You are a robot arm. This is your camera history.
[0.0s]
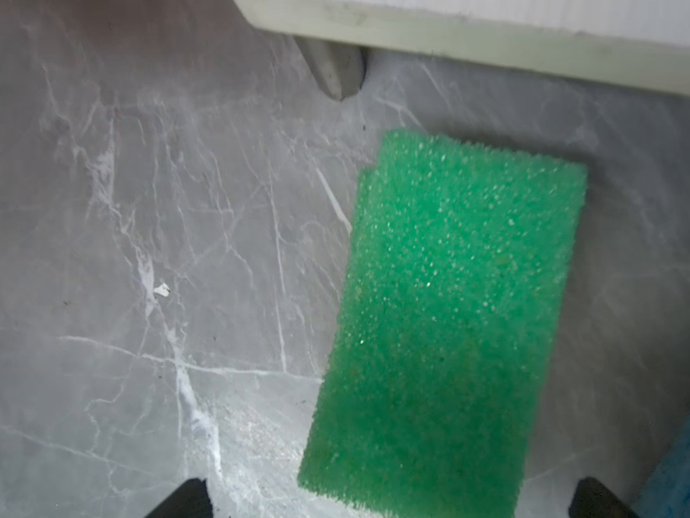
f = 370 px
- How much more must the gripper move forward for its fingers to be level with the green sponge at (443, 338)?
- about 3.8 cm
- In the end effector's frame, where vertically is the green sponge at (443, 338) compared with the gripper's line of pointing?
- up: 2.0 cm
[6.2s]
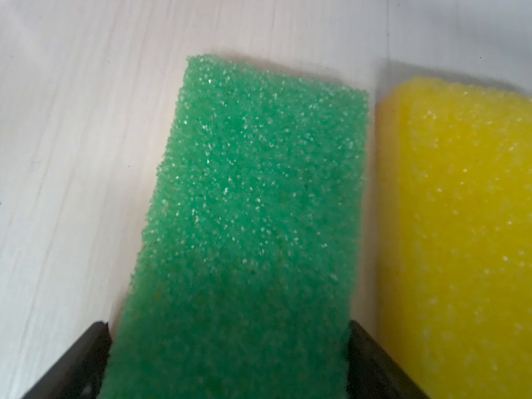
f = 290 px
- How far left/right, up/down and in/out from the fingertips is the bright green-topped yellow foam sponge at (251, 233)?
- right: 0.8 cm, up: 2.9 cm, forward: 1.3 cm
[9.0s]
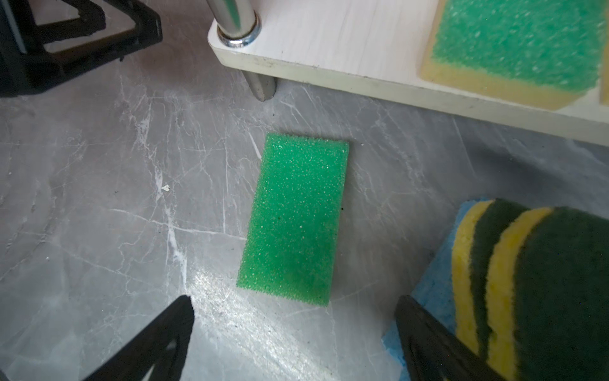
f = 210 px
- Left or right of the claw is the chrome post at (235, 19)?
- left
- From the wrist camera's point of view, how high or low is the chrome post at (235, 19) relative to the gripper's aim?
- up: 11.3 cm
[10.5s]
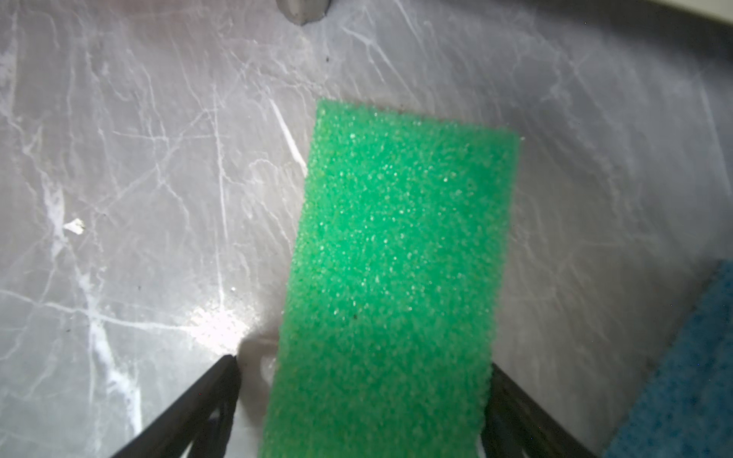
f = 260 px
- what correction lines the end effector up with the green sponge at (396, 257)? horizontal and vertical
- right: 1.3 cm, up: 4.2 cm
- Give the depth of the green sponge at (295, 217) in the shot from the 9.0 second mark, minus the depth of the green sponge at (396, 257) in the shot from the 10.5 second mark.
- 8.1 cm
